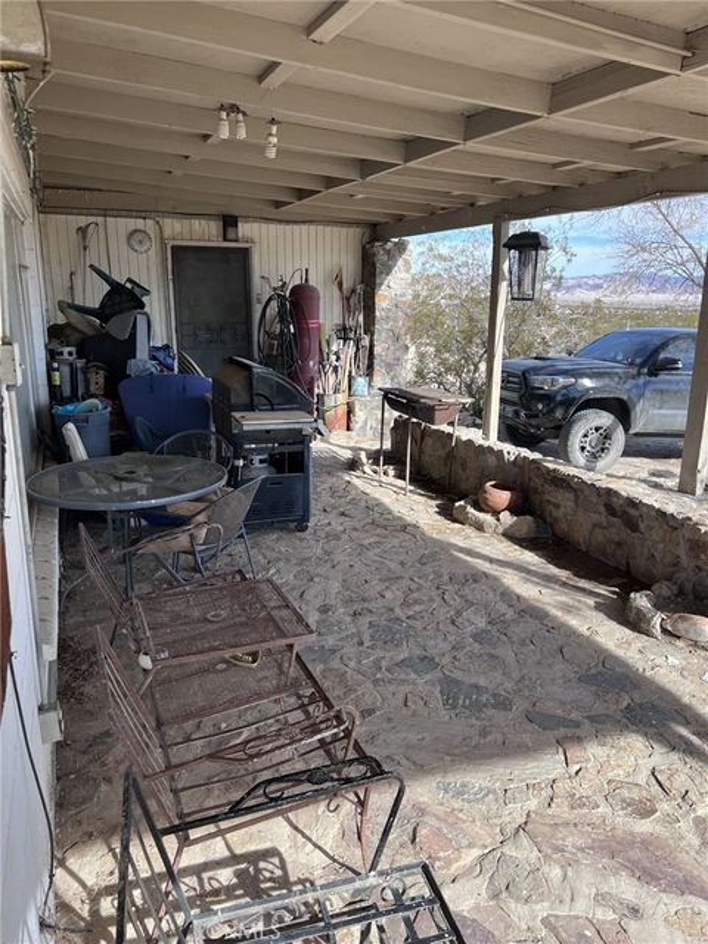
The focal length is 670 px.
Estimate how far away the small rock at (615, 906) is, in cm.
191.2
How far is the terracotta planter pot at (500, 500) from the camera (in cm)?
512.1
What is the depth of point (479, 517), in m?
5.168
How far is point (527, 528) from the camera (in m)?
4.887
